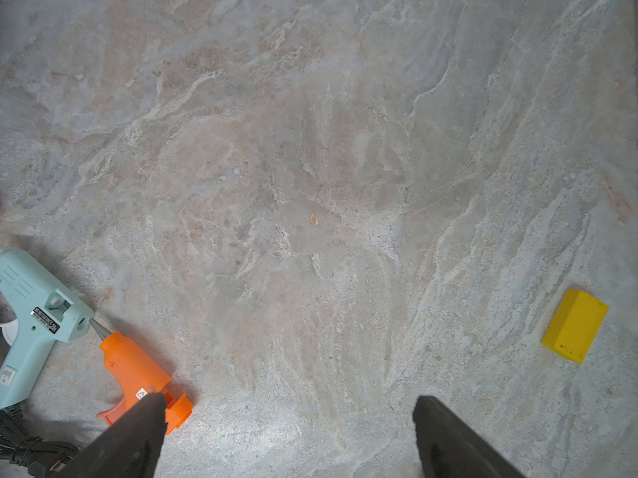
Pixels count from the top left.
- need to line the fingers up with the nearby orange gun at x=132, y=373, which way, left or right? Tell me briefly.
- Left, judging by the image.
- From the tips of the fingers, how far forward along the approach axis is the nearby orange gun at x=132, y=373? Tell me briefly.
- Approximately 4.5in.
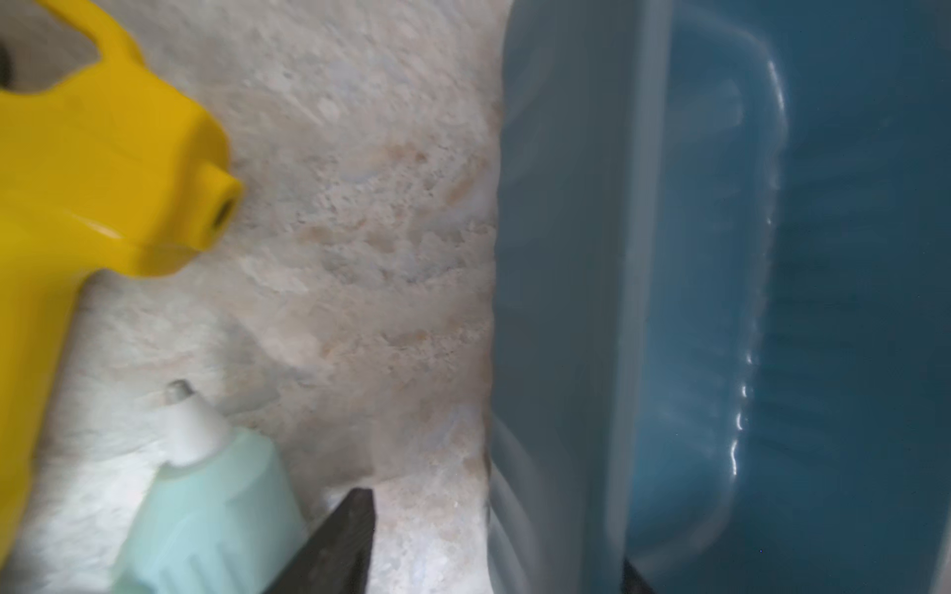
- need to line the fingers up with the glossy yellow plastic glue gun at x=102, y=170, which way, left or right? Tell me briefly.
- Left, judging by the image.
